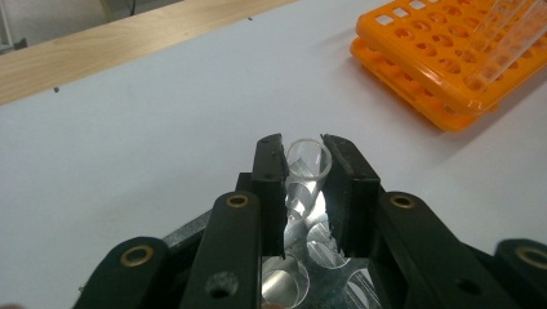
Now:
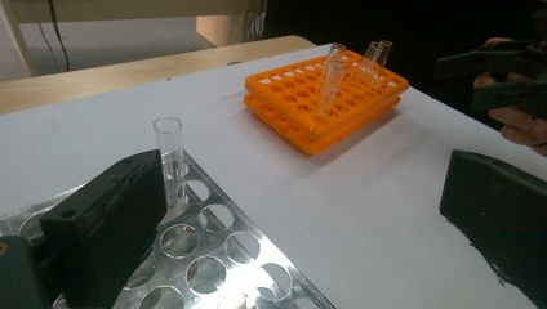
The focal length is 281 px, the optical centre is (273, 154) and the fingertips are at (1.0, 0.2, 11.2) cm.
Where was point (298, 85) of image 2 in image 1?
[435, 25]
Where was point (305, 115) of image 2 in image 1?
[453, 79]
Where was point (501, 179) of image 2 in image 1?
out of view
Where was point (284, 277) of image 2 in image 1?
out of view
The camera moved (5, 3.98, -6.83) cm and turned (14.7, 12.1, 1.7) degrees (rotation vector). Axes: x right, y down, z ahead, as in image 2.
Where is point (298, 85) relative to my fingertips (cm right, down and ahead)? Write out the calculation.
Same point in image 1: (435, 25)
Lens distortion: small
Without the rotation = (435, 25) rotated by (-14.7, -12.1, -1.7) degrees = (353, 109)
Parallax in x = 353 − 298 = 55 px
Pixels from centre = 353 − 273 = 80 px
Depth = (focal length × move right − pixels from centre × move ahead) / parallax = (281 × 5 − 80 × (-6.83)) / 55 = (1405 − (-546.4)) / 55 = 1951.4 / 55 = 35.5 cm
Right of the camera = (x − centre x) × depth / focal length = (298 − 273) × 35.5 / 281 = 3.2 cm
Down from the camera = (y − centre y) × depth / focal length = (85 − 154) × 35.5 / 281 = -8.7 cm
From the fingertips = (right, down, depth) − fingertips = (3.2, -8.7, 35.5) − (1.0, 0.2, 11.2) = (2.2, -8.9, 24.3) cm
Is that point where the fingertips would close? no
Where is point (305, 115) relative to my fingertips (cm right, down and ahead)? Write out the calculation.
Same point in image 1: (453, 79)
Lens distortion: small
Without the rotation = (453, 79) rotated by (-14.7, -12.1, -1.7) degrees = (373, 153)
Parallax in x = 373 − 305 = 68 px
Pixels from centre = 373 − 273 = 100 px
Depth = (focal length × move right − pixels from centre × move ahead) / parallax = (281 × 5 − 100 × (-6.83)) / 68 = (1405 − (-683)) / 68 = 2088 / 68 = 30.7 cm
Right of the camera = (x − centre x) × depth / focal length = (305 − 273) × 30.7 / 281 = 3.5 cm
Down from the camera = (y − centre y) × depth / focal length = (115 − 154) × 30.7 / 281 = -4.3 cm
From the fingertips = (right, down, depth) − fingertips = (3.5, -4.3, 30.7) − (1.0, 0.2, 11.2) = (2.5, -4.5, 19.5) cm
Is that point where the fingertips would close? no
